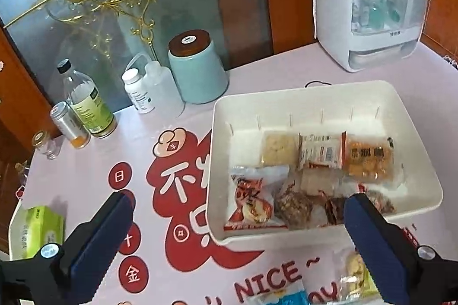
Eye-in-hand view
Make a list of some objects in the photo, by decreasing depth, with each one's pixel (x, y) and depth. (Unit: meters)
- light blue canister: [199, 74], 0.524 m
- small glass jar: [42, 142], 0.510 m
- clear plastic bottle: [158, 80], 0.502 m
- silver can: [64, 117], 0.493 m
- white plastic bin: [240, 123], 0.488 m
- clear plastic bottle: [82, 93], 0.486 m
- snack package: [278, 148], 0.431 m
- snack package: [316, 150], 0.404 m
- snack package: [366, 160], 0.368 m
- snack package: [251, 205], 0.351 m
- snack package: [297, 209], 0.351 m
- snack package: [42, 226], 0.348 m
- snack package: [356, 281], 0.269 m

